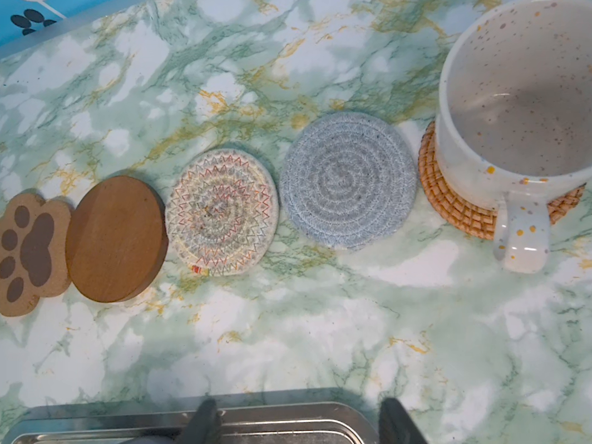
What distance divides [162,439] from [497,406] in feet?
0.80

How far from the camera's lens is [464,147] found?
0.601 feet

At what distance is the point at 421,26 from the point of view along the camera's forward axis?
30.5 cm

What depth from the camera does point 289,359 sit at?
29.0 centimetres

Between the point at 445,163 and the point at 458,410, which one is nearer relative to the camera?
the point at 445,163

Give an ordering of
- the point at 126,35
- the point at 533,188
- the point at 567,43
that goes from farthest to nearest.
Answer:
the point at 126,35, the point at 567,43, the point at 533,188

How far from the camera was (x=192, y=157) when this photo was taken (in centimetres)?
34.4

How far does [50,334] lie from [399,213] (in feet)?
1.11

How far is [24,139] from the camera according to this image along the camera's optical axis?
1.337 ft

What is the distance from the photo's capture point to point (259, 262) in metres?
0.31

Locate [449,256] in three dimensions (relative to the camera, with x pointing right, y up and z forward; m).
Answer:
(0.110, -0.022, 0.271)

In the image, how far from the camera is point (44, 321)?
1.177ft

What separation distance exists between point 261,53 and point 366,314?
23.5 centimetres

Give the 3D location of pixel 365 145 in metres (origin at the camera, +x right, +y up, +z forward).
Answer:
(0.055, 0.057, 0.294)

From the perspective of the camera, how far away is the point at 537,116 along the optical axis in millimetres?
254

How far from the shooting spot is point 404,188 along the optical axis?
0.920 ft

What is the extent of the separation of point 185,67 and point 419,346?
1.027ft

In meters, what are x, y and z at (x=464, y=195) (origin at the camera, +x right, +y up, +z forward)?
(0.108, 0.016, 0.241)

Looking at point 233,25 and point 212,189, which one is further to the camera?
point 233,25

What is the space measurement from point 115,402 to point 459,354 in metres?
0.28

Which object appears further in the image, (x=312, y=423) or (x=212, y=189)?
(x=212, y=189)

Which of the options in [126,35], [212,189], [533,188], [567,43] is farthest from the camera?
[126,35]

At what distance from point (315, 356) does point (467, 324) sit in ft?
0.36
